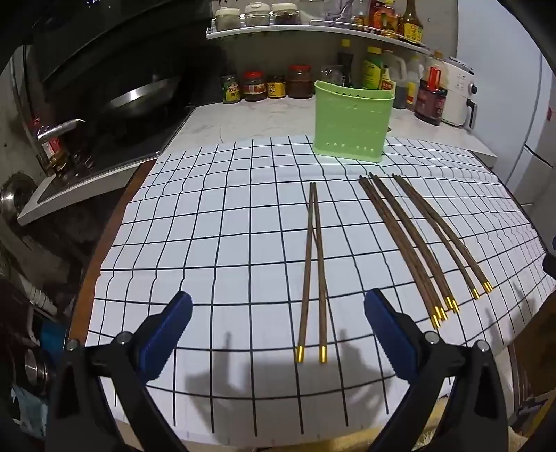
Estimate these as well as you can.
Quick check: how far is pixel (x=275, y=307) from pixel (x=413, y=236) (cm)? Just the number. 20.2
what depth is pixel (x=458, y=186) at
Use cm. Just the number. 32.0
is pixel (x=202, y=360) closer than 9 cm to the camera No.
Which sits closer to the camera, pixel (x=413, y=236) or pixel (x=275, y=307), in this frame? pixel (x=275, y=307)
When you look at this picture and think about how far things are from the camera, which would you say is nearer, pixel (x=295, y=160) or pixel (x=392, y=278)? pixel (x=392, y=278)
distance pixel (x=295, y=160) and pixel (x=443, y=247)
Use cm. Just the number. 28.8
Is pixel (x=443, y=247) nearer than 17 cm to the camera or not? No.
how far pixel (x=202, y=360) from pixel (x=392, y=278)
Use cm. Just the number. 21.8
